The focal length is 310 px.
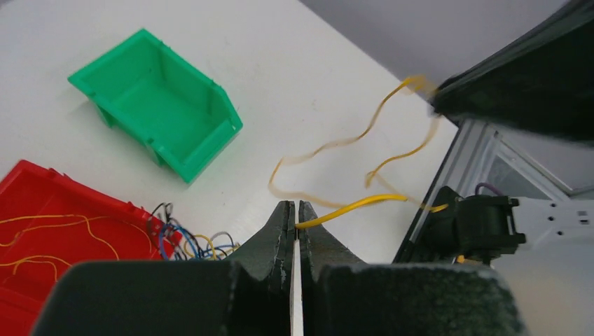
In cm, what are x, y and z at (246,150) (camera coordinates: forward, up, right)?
(47.4, 3.7, -8.2)

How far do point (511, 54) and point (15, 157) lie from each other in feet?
1.73

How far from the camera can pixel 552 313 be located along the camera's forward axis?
544mm

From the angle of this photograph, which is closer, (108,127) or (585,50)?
(585,50)

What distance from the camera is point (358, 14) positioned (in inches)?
23.92

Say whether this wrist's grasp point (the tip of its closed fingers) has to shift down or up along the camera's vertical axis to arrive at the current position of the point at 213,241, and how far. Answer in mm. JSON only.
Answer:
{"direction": "down", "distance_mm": 75}

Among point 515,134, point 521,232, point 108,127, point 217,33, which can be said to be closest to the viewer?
point 521,232

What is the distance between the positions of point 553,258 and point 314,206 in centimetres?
51.2

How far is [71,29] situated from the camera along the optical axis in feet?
1.52

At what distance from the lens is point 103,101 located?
0.36 metres

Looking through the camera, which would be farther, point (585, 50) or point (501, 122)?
point (501, 122)

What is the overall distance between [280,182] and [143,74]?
0.26m

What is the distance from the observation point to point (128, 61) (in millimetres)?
407

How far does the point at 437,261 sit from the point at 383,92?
0.33 metres

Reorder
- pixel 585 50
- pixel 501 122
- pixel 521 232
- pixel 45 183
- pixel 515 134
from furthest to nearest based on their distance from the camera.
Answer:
pixel 515 134
pixel 521 232
pixel 45 183
pixel 501 122
pixel 585 50

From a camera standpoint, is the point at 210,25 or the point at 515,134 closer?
the point at 210,25

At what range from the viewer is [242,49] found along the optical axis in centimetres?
53.7

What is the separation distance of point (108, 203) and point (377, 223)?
37.9 cm

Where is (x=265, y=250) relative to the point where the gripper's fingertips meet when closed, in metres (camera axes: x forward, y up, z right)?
(-0.065, -0.003, -0.008)

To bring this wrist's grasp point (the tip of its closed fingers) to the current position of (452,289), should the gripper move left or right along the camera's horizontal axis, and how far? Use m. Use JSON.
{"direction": "right", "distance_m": 0.018}

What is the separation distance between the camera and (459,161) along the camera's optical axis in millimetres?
598

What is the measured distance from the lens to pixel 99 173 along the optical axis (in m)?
0.40

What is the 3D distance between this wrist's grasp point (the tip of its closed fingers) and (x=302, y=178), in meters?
0.34

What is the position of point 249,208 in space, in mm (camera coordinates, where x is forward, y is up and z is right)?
(444, -52, -72)

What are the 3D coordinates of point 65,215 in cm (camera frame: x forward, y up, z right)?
(37.0, -5.2, -28.8)

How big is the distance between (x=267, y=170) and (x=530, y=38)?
371 mm

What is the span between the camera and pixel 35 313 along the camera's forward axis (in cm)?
27.6
